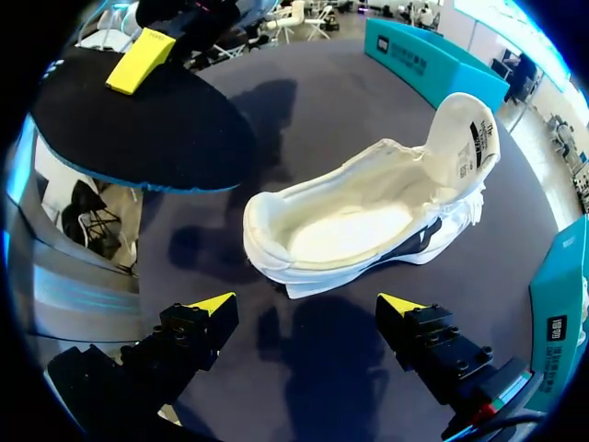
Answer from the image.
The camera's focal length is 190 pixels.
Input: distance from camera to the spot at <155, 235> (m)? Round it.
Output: It's 0.25 meters away.
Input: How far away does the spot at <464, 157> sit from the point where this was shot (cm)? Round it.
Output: Somewhere near 10 centimeters.
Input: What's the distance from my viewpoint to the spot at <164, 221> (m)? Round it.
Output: About 0.25 meters from the camera.
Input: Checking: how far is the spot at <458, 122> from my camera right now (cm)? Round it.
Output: Estimated at 9 centimeters.
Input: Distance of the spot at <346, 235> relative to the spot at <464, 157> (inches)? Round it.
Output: Roughly 5 inches in a straight line.
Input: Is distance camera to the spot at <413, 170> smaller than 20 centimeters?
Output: Yes.
